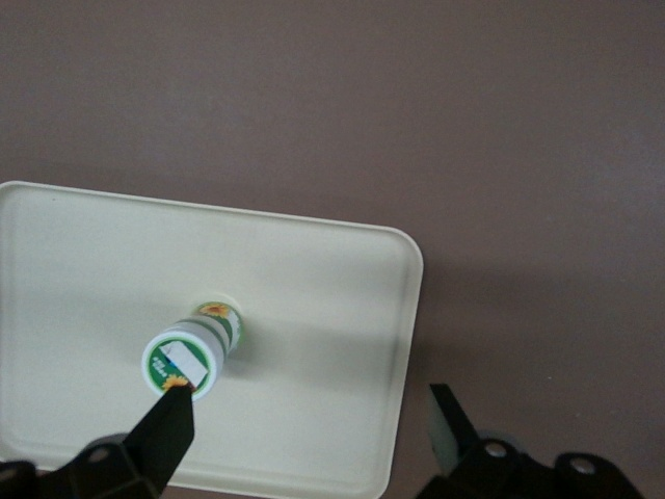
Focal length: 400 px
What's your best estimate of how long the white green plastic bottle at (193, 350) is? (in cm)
9.3
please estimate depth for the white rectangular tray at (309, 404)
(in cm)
37.2
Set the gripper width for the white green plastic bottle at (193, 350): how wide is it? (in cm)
5.1
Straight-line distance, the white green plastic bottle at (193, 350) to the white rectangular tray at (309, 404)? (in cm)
13.9
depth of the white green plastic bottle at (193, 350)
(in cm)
28.0
